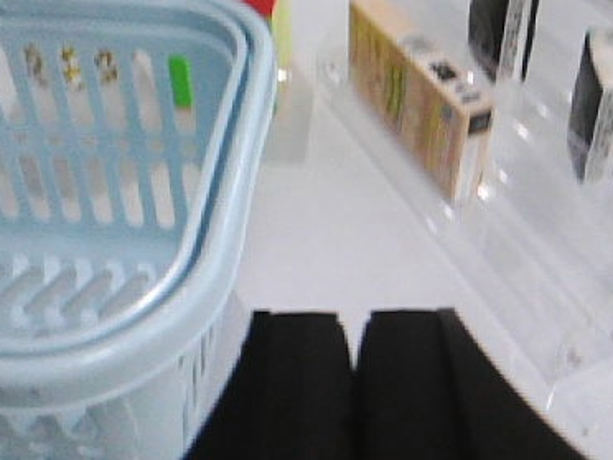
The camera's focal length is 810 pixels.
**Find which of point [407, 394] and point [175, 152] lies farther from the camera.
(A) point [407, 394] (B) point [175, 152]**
B

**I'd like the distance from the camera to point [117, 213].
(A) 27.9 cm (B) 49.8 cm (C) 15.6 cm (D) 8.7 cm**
B

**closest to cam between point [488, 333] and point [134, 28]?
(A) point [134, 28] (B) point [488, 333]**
A

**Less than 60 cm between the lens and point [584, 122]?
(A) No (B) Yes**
B

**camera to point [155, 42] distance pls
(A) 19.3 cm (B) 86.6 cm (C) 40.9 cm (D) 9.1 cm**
C

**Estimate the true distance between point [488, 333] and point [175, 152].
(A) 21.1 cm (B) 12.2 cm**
A

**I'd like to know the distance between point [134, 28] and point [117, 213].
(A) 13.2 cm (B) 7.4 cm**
A

